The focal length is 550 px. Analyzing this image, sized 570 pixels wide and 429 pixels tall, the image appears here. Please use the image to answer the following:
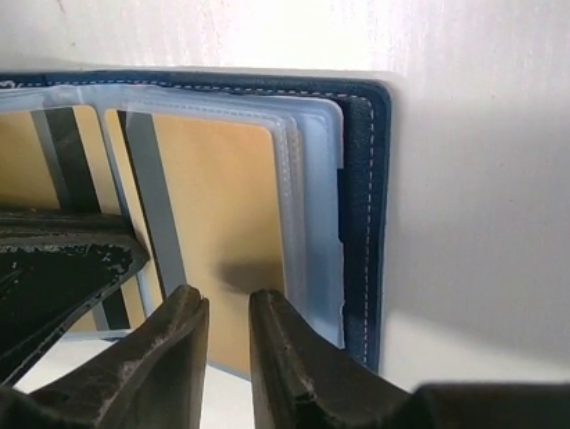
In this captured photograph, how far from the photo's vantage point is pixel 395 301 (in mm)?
150

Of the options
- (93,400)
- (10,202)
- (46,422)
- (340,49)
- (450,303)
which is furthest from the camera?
(10,202)

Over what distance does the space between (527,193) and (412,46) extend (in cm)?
4.1

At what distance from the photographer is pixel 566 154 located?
0.380 feet

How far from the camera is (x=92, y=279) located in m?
0.157

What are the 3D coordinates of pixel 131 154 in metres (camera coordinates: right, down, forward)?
(-0.042, -0.016, 0.146)

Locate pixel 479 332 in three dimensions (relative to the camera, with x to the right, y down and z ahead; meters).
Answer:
(0.051, 0.031, 0.145)

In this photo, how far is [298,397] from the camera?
72 mm

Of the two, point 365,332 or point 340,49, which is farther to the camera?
point 365,332

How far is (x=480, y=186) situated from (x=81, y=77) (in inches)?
4.37

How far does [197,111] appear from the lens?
13.2 cm

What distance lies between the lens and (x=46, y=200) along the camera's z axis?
0.544 feet

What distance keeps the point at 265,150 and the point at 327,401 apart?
0.231 ft

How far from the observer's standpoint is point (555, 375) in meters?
0.143

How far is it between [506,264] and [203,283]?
0.083 meters

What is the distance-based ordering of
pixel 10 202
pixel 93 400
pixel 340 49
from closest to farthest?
pixel 93 400
pixel 340 49
pixel 10 202

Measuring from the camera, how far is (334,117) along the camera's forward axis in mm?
124

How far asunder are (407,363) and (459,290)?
0.104 ft

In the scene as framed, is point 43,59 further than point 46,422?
Yes

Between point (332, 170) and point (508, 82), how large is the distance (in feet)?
0.133

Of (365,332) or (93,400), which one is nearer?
(93,400)

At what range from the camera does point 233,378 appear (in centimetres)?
19.3

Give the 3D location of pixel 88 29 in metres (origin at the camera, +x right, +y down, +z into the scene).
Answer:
(-0.054, -0.050, 0.144)
